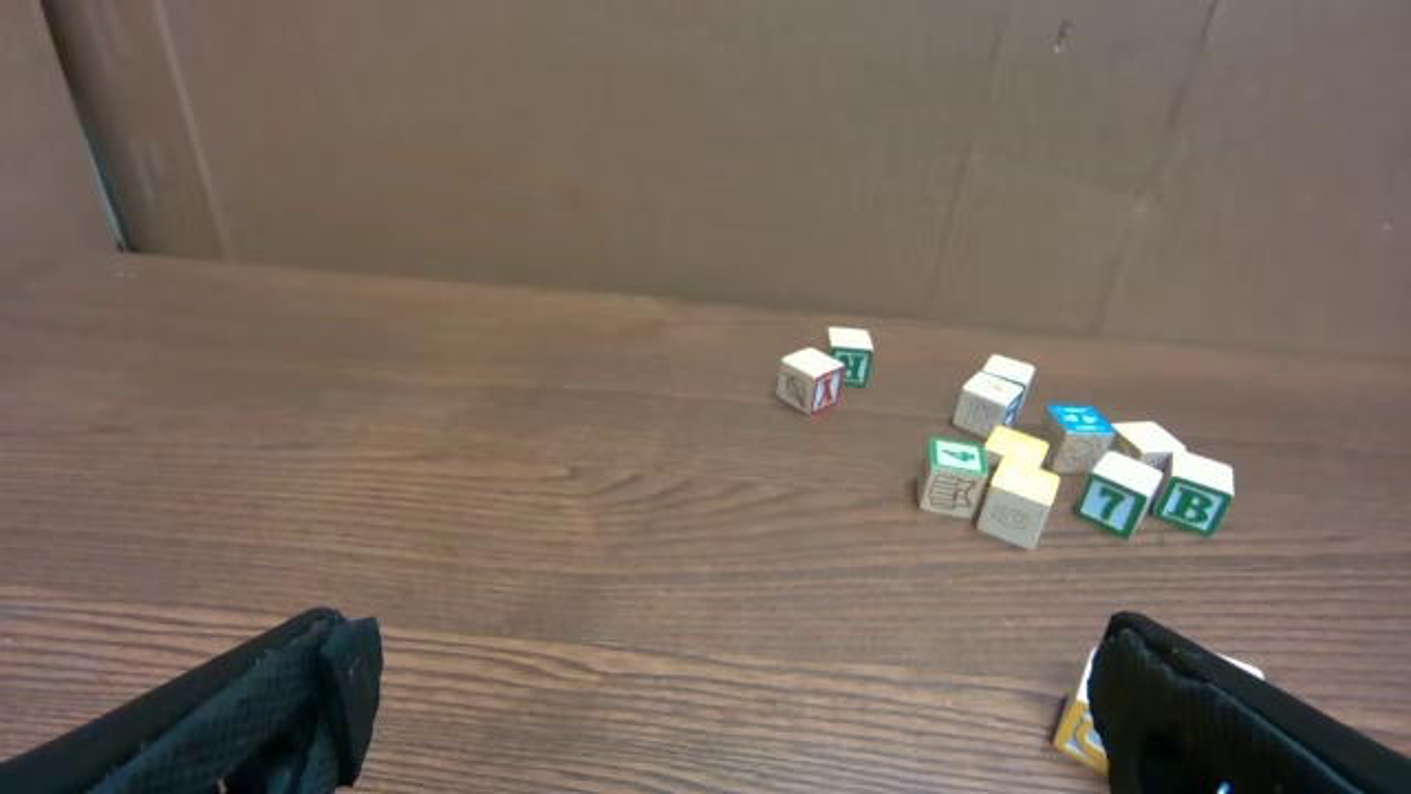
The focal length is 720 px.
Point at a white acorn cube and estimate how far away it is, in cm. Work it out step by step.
Pixel: (810, 371)
Opposite edges: (781, 367), (838, 395)
Apparent size = sqrt((838 - 781)**2 + (395 - 367)**2) = 64 px
Physical size ~ 4.2 cm
Distance = focal length * physical size / apparent size = 720 * 4.2 / 64 = 47.2 cm
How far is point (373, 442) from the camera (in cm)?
41.0
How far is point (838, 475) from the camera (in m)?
0.42
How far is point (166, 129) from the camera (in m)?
0.60
